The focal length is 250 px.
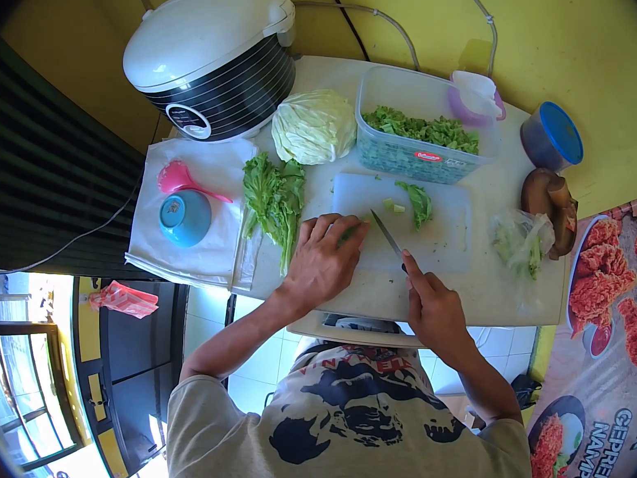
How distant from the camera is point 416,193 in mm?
383

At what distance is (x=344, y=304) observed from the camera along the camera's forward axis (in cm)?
38.8

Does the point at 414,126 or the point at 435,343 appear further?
the point at 414,126

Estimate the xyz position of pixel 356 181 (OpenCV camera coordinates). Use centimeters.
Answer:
(6.0, -9.2, 39.4)

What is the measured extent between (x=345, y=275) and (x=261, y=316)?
0.130 m

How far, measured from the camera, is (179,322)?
4.167ft

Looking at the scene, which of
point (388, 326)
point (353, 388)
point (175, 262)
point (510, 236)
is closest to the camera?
point (353, 388)

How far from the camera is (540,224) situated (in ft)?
0.937

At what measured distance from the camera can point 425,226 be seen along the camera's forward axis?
0.381m

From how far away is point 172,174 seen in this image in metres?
0.404

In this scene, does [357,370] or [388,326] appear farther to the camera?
[388,326]

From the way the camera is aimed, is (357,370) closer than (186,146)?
Yes

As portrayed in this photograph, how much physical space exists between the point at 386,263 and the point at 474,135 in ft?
0.856

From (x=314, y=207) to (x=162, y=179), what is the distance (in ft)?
0.982

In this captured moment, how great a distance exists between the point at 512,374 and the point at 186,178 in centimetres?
218.2

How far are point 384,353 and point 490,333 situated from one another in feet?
4.698

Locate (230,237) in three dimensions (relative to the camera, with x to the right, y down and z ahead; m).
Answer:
(-0.144, -0.003, 0.398)

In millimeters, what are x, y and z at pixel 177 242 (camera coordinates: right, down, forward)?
(-253, 7, 403)

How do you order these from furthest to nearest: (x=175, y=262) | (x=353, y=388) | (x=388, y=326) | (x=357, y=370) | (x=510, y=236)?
1. (x=388, y=326)
2. (x=175, y=262)
3. (x=510, y=236)
4. (x=357, y=370)
5. (x=353, y=388)

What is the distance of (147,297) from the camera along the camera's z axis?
2.872 ft

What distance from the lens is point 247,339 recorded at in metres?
0.331

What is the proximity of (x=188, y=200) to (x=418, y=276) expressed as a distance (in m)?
0.371

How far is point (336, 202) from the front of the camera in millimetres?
392
